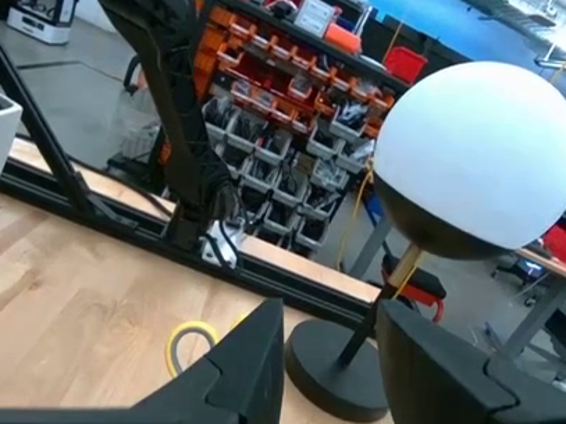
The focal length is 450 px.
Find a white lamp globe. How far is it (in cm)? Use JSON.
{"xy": [479, 149], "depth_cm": 39.7}
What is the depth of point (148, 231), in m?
0.64
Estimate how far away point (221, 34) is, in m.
2.14
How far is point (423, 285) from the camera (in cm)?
247.6
